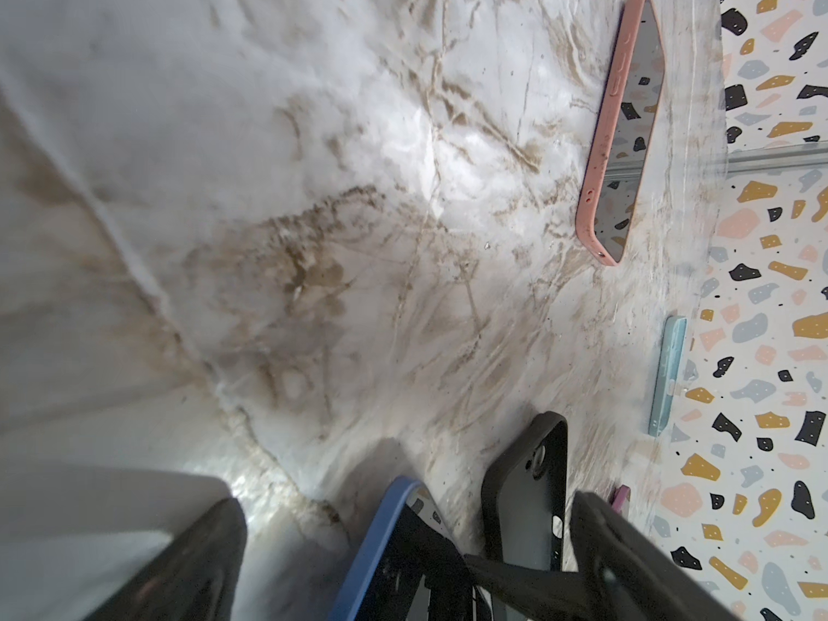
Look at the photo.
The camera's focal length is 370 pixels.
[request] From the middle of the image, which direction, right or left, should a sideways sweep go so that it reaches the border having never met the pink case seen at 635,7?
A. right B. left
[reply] B
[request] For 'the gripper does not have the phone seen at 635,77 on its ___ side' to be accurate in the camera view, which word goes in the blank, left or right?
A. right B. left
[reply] B
